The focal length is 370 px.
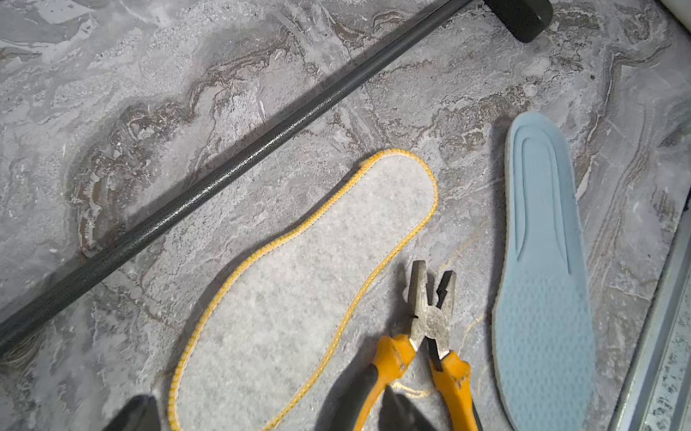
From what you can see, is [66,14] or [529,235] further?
[529,235]

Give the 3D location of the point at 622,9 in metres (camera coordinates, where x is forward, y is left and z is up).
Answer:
(0.475, -0.299, 0.215)

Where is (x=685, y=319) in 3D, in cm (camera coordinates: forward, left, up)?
(37.3, -27.6, -8.2)

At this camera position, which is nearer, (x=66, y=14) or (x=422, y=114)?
(x=66, y=14)

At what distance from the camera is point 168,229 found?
216 mm

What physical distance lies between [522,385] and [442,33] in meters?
0.28

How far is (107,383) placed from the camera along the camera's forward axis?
0.601 ft

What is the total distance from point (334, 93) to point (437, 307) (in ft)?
0.52

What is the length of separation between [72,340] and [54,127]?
126 millimetres

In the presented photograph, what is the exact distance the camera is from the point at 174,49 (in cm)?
24.8

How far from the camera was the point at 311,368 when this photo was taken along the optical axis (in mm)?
230

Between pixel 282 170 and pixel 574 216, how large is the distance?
0.812 feet

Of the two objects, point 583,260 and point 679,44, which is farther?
point 679,44

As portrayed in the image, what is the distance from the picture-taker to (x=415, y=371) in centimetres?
26.2

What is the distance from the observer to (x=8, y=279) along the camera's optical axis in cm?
17.3

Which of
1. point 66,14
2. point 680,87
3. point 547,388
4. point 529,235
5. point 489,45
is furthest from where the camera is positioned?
point 680,87

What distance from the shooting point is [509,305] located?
0.30 m

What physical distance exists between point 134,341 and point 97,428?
1.75 inches

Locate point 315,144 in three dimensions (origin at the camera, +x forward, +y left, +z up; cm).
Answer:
(27.6, 2.5, 5.1)

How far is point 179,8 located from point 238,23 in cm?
4.6

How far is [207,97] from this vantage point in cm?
24.9

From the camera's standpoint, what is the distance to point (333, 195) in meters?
0.27

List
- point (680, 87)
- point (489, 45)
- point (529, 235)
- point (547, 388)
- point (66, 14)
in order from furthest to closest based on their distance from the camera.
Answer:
1. point (680, 87)
2. point (489, 45)
3. point (529, 235)
4. point (547, 388)
5. point (66, 14)
